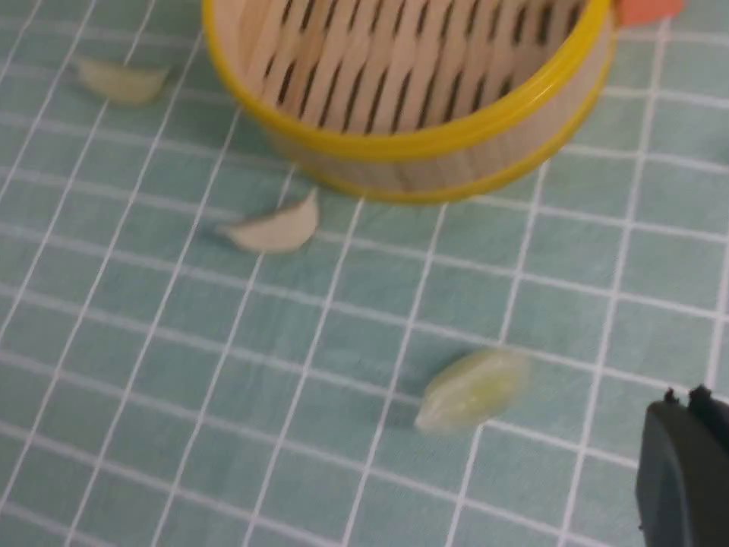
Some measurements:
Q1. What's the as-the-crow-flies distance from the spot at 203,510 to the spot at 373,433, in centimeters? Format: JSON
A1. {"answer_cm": 10}

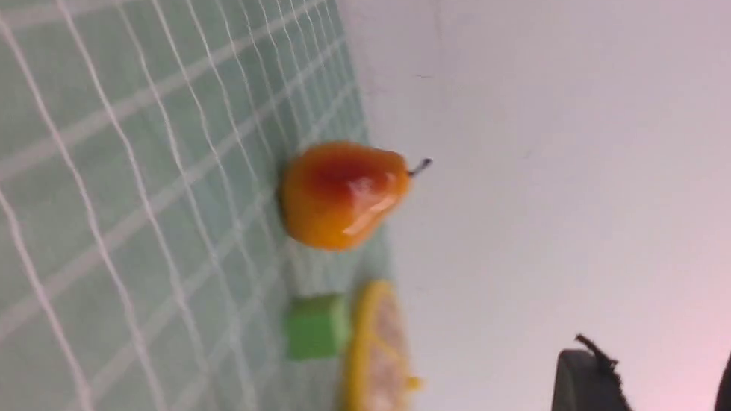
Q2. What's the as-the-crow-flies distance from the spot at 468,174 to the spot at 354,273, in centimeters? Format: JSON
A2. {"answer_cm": 20}

